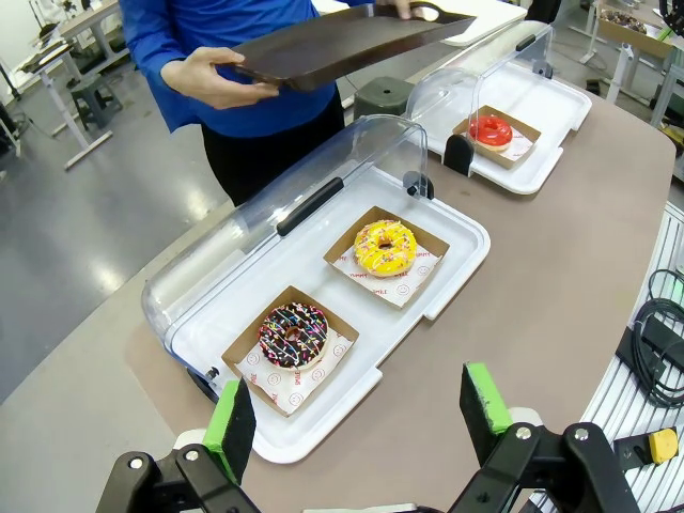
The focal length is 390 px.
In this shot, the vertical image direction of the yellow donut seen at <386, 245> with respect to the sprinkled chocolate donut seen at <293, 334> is up.
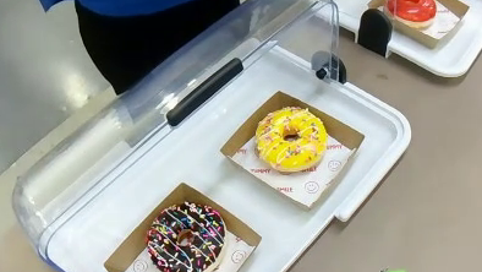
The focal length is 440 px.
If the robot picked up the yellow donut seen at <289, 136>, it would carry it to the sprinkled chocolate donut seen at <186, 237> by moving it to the left in the frame.
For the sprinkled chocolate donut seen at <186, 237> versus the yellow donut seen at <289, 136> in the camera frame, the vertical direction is down.
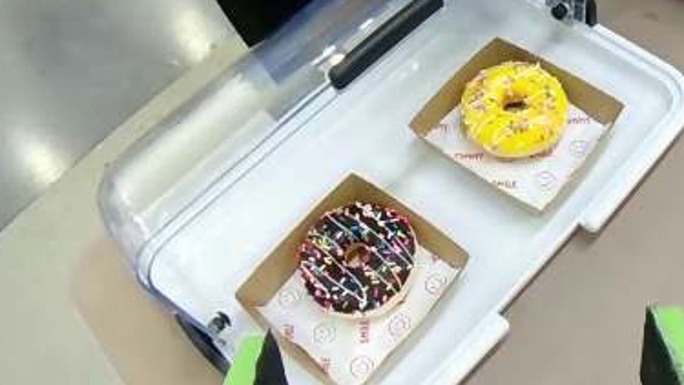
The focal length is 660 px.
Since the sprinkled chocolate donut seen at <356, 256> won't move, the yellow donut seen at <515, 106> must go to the left in the image to meet it.
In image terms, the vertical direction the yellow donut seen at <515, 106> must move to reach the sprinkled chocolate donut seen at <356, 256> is down.
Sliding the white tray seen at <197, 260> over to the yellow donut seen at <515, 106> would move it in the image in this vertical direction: up.
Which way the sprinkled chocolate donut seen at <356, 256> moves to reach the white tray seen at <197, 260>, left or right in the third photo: left.
